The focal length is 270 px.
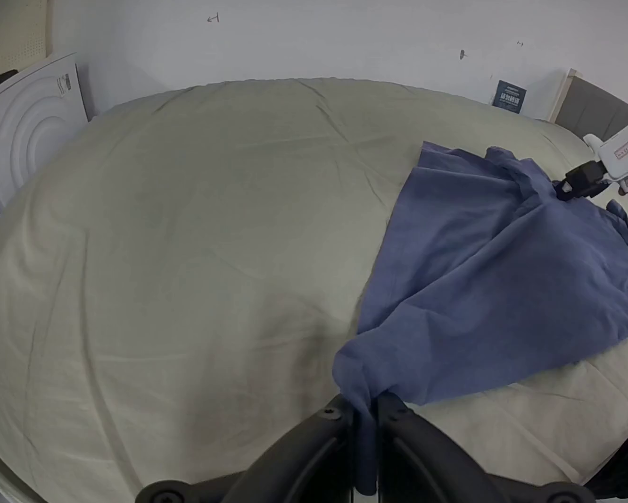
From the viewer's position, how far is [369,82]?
0.826 m

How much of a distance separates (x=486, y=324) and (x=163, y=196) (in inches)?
15.50

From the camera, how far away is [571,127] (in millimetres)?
748

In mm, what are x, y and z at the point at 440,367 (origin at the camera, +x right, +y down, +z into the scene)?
(84, 79, 156)

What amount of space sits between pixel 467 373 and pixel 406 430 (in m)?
0.124

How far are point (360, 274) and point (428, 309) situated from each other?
0.229 feet

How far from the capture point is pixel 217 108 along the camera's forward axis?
0.576 meters

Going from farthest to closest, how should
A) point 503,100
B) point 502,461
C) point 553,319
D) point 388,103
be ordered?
point 503,100, point 388,103, point 553,319, point 502,461

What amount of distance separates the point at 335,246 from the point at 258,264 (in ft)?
0.243

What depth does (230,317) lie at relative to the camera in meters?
0.208

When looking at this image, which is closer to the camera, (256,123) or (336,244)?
(336,244)

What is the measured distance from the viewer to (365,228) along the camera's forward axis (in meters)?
0.274

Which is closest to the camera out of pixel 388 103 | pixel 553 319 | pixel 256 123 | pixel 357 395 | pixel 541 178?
pixel 357 395

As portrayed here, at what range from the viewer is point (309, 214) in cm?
29.0

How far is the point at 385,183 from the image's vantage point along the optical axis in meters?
0.333

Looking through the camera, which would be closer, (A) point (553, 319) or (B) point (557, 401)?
(B) point (557, 401)

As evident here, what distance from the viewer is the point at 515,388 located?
15.2cm

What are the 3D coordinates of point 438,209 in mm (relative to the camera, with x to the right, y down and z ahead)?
(137, -49, 276)

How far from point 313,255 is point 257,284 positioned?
5.8cm

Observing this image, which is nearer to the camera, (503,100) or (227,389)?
(227,389)

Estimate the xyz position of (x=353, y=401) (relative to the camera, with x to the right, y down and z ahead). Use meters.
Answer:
(0.013, 0.058, 0.092)

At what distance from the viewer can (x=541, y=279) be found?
0.626 feet

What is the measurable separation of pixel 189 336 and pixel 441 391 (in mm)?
195
